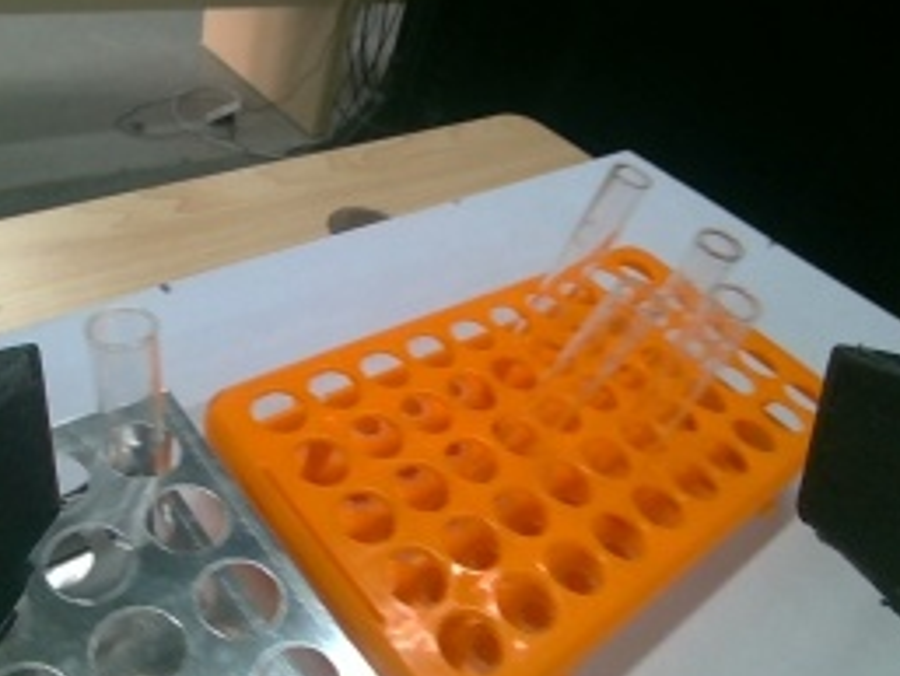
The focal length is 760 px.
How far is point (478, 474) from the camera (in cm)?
24.4
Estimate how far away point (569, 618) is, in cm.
20.8
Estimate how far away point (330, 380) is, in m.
0.267
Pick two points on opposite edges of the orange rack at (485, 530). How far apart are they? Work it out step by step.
Physical size ≈ 12.3 cm
Opposite edges: (443, 313), (648, 597)
Size in the image = √((648 - 443)² + (597 - 313)²) = 350 px
